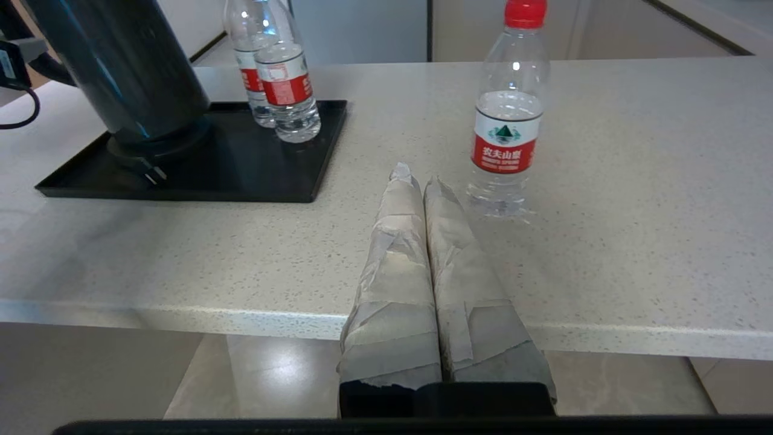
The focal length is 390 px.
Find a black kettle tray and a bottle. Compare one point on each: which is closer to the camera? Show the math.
Black kettle tray: at (248, 168), depth ≈ 50.5 cm
Bottle: at (516, 67), depth ≈ 32.0 cm
Comparison: 32.0 < 50.5
Closer to the camera: bottle
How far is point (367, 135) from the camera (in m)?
0.556
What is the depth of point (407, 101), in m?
0.624
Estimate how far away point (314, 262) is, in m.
0.384
